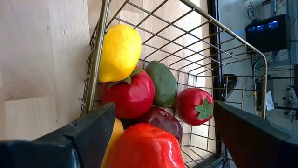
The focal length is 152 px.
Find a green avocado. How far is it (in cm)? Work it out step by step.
Position in the image: (161, 83)
Opposite edges: (156, 60), (168, 106)
Size in pixels = √((168 − 156)² + (106 − 60)²) = 48 px
Actual size ≈ 7.7 cm
Depth = focal length × actual size / size in pixels = 152 × 7.7 / 48 = 24.4 cm
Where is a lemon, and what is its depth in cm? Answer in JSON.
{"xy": [119, 51], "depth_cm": 15.8}
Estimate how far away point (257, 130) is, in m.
0.07
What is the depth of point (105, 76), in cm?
16.4
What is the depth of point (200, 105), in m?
0.26
